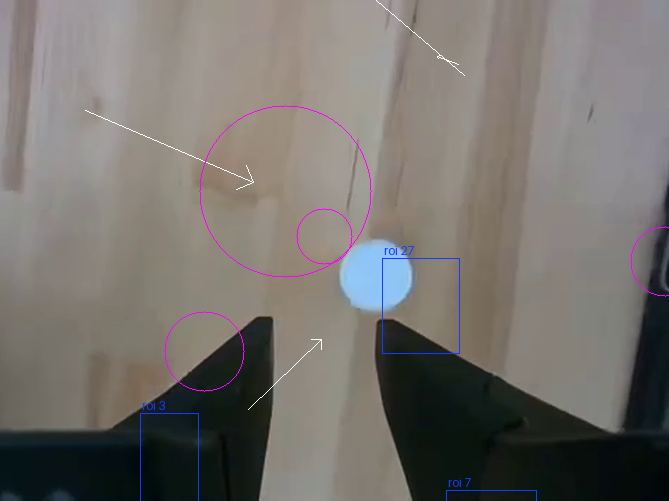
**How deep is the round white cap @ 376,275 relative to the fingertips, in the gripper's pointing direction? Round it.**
around 0.06 m

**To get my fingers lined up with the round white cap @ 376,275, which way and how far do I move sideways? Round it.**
0.02 m to the right

